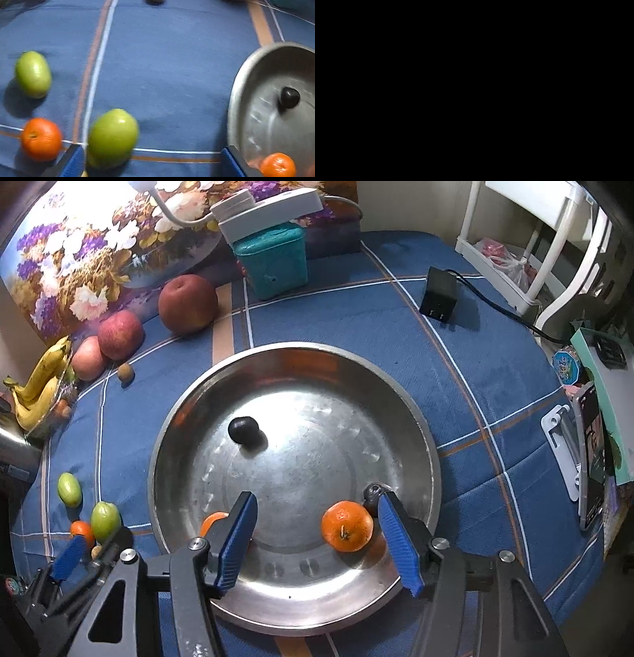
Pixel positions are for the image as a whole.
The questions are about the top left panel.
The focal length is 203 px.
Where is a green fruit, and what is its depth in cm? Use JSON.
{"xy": [113, 138], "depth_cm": 14.7}
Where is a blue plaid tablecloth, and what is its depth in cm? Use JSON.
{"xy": [173, 57], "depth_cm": 21.4}
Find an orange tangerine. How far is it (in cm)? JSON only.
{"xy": [41, 139], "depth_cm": 14.5}
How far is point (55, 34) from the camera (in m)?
0.224
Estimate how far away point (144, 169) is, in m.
0.167
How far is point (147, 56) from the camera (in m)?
0.214
